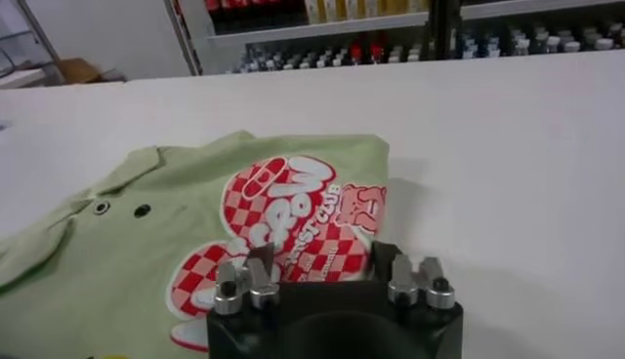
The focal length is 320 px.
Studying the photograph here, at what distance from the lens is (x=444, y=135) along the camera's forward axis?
13.24 inches

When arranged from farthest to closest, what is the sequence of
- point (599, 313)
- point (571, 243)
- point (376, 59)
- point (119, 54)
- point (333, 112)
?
point (119, 54) > point (376, 59) > point (333, 112) > point (571, 243) > point (599, 313)

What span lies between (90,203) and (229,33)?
123.0 cm

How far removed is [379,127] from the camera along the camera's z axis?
1.202 feet

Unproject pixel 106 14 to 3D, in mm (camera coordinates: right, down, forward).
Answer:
(-1460, -1180, 2239)

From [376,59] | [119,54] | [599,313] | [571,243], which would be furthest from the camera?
[119,54]

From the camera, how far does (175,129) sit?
446 millimetres

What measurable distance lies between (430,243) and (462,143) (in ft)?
0.441

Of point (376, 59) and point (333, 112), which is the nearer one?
point (333, 112)

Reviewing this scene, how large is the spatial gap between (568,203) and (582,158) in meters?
0.065

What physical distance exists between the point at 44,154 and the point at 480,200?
553 millimetres

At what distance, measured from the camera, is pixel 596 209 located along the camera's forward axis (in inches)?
9.36

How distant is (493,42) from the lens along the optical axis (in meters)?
1.184

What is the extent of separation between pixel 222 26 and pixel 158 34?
3.805 feet

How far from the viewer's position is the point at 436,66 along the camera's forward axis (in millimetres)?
471

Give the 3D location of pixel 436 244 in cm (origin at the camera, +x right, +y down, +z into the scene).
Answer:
(8.7, 4.4, 23.3)

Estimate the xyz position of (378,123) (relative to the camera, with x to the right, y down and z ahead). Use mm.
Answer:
(72, -69, 372)

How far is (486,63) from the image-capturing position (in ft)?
1.482

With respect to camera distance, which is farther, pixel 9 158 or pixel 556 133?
pixel 9 158

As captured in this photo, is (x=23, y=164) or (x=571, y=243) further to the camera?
(x=23, y=164)

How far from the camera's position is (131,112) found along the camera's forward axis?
52.0cm

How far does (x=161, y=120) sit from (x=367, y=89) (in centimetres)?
30.4

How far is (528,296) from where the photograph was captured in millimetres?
194
